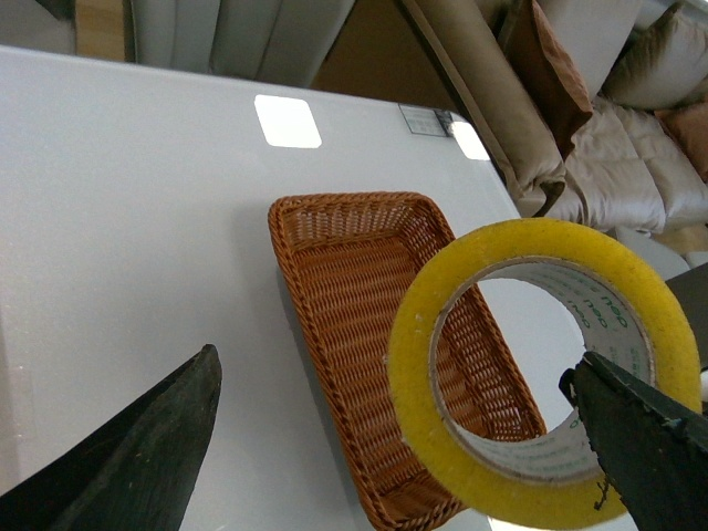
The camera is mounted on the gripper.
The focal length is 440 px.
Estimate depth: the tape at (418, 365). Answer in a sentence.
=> I'd estimate 14.2 cm.
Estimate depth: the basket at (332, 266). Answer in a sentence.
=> I'd estimate 52.0 cm.
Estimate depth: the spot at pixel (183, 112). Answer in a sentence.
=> I'd estimate 56.2 cm.
